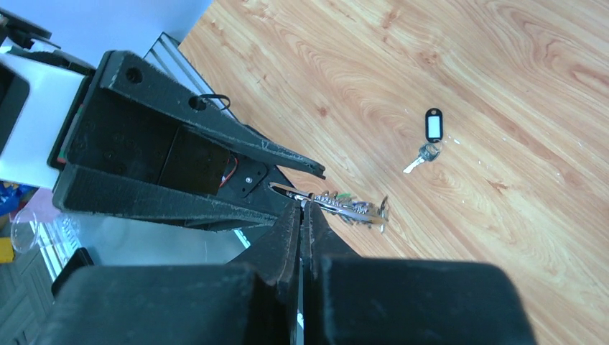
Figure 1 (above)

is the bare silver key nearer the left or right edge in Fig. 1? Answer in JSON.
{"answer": "right"}
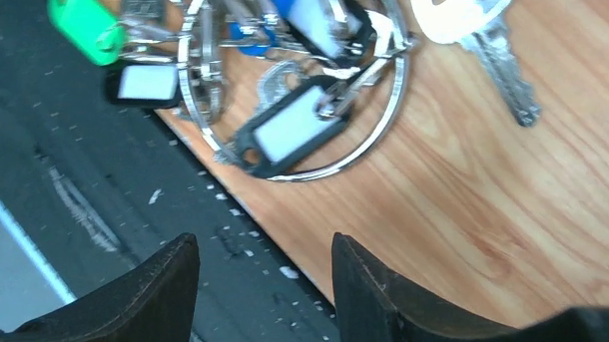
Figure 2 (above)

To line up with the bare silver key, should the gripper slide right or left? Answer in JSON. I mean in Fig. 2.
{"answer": "right"}
